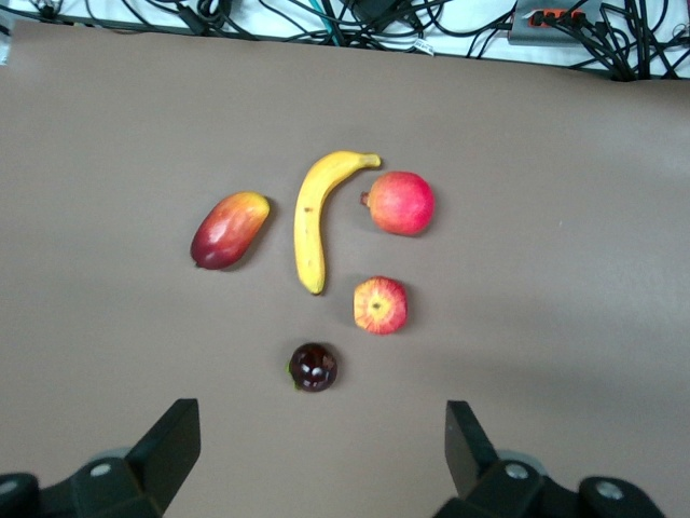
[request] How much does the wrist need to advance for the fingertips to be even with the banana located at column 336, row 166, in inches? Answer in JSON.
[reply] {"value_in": 14.4}
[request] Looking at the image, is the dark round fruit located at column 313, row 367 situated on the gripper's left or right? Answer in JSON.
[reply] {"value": "left"}
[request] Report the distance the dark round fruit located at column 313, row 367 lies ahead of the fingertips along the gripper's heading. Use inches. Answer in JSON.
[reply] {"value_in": 13.1}
